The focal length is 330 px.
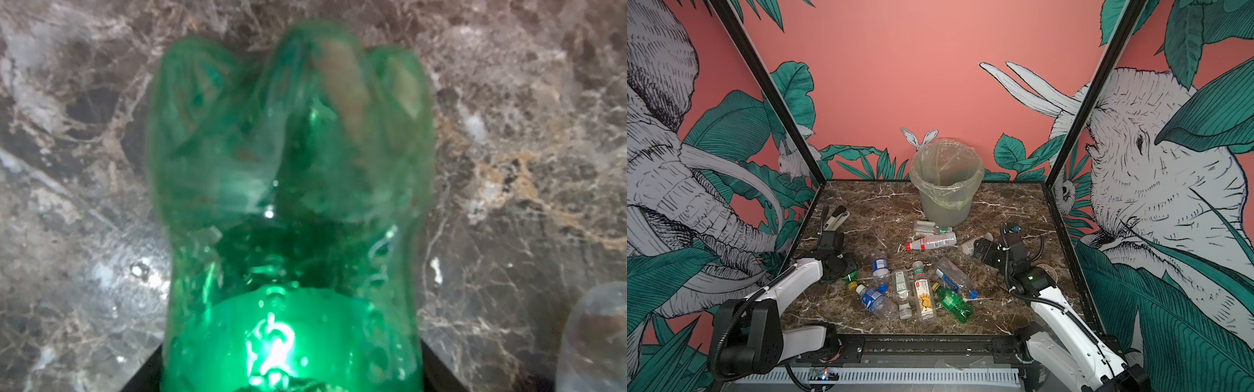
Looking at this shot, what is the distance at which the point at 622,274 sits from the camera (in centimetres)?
13.9

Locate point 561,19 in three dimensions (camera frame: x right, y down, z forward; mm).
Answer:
(85, -57, 116)

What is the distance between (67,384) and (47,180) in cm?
6.5

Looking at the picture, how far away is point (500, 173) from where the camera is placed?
123mm

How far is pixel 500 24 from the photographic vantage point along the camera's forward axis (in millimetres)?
113

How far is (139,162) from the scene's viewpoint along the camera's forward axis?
101mm

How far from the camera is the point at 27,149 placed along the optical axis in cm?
9.5

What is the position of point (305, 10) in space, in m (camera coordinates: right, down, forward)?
(-0.003, -0.055, 0.101)

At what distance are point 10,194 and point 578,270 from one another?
0.654ft

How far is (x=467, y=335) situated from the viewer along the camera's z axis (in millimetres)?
133

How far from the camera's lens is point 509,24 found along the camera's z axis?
0.113 metres

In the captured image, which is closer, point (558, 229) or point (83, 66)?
point (83, 66)

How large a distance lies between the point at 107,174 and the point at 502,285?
0.470ft

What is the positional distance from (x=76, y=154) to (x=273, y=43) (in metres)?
0.070

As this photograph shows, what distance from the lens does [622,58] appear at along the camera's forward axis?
0.122 metres

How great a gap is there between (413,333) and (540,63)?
0.097 metres

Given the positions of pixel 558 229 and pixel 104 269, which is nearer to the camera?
pixel 104 269

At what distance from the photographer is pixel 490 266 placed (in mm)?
129

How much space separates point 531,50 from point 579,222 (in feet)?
0.205

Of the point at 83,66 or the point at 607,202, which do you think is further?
the point at 607,202

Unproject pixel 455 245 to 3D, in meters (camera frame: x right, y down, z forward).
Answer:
(0.050, 0.016, 0.125)
